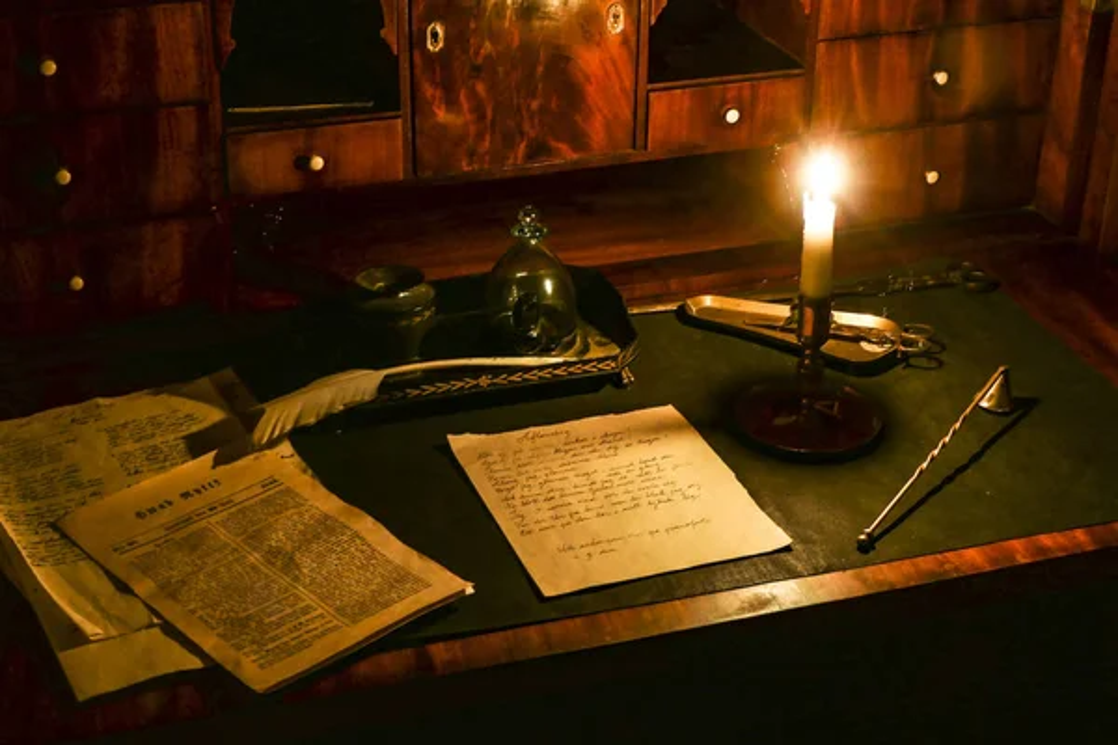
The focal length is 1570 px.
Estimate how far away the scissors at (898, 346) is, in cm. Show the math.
Edges: (829, 334), (945, 349)
Real span across the view ≈ 14.2 cm
Span in pixels = sqrt((945 - 829)^2 + (349 - 334)^2) = 117 px
Distance from the camera = focal length * real span / span in pixels = 1570 * 14.2 / 117 = 190.5 cm
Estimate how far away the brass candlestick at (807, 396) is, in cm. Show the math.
Edges: (807, 299), (807, 460)
Real span across the view ≈ 17.7 cm
Span in pixels = 460 - 299 = 161 px
Distance from the camera = focal length * real span / span in pixels = 1570 * 17.7 / 161 = 172.6 cm
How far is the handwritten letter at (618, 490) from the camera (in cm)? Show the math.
Edges: (447, 438), (790, 543)
Real span across the view ≈ 36.6 cm
Span in pixels = sqrt((790 - 447)^2 + (543 - 438)^2) = 359 px
Distance from the camera = focal length * real span / span in pixels = 1570 * 36.6 / 359 = 160.1 cm
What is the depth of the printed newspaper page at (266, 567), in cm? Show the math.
Edges: (62, 521), (472, 590)
Real span across the view ≈ 39.0 cm
Span in pixels = sqrt((472 - 62)^2 + (590 - 521)^2) = 416 px
Distance from the camera = focal length * real span / span in pixels = 1570 * 39.0 / 416 = 147.2 cm
